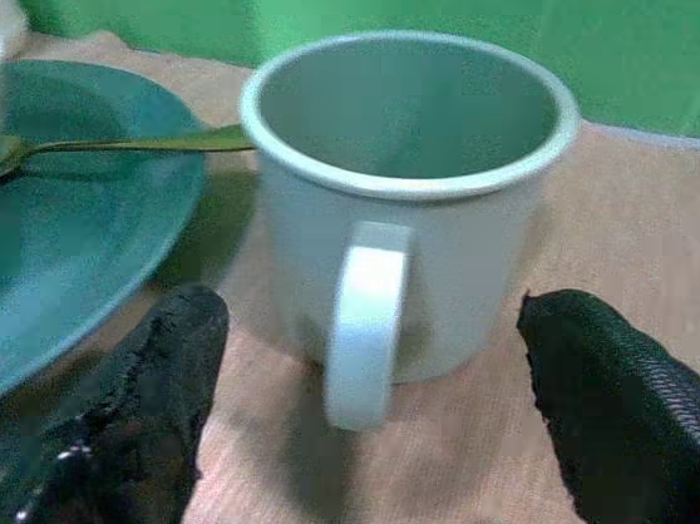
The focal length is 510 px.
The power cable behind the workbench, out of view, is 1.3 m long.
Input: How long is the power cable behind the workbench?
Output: The power cable is 1.3 m long.
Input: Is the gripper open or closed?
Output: The gripper is open.
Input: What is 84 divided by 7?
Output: 84 divided by 7 is 12.
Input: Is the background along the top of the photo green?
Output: Yes, it's green.
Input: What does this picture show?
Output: Two dark gripper fingers reach toward a pale green mug on a pinkish-tan cloth, with a teal plate and a gold-coloured utensil to the left.
Input: Which of the mug located at <404, 201> and the spot at pixel <159, 489> is at the front, depth-wise?
Output: the spot at pixel <159, 489>
